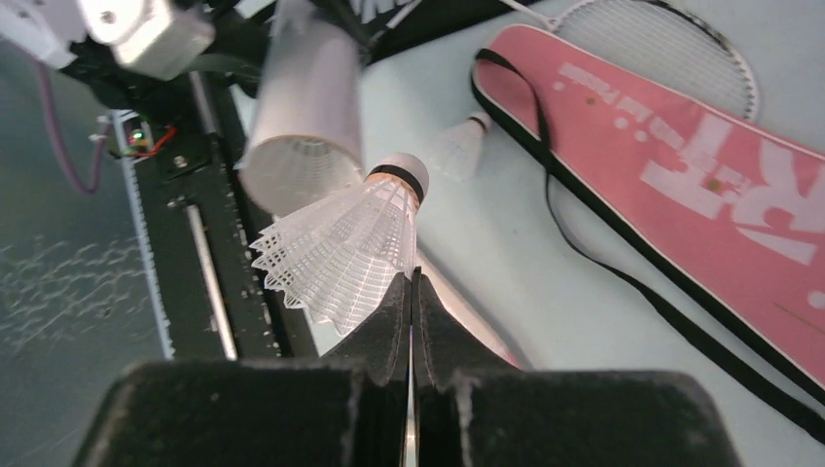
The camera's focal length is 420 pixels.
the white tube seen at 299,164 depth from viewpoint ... 23 centimetres
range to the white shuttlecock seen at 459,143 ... 46 centimetres
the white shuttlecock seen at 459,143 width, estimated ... 5 centimetres
